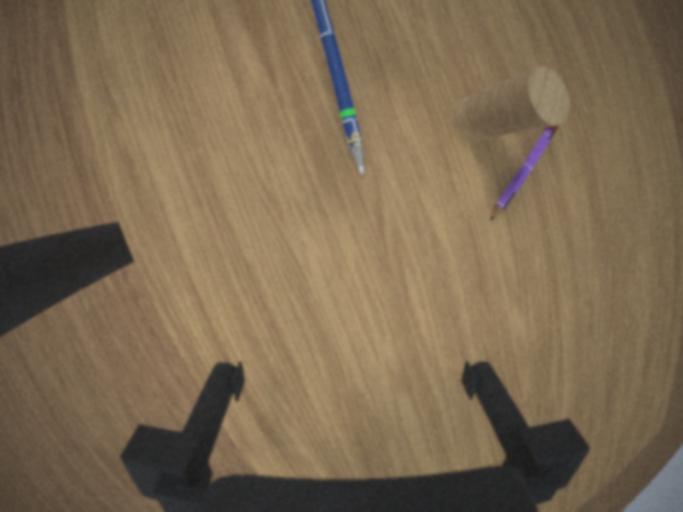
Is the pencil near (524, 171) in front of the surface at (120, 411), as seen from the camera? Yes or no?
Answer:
Yes
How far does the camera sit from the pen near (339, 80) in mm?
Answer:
174mm or so.
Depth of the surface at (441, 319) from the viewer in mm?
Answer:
About 220mm.
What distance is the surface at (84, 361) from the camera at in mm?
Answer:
About 1000mm.
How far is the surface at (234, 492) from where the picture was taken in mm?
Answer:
It's 62mm away.
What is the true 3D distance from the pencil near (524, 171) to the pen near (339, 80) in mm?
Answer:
135mm or so.
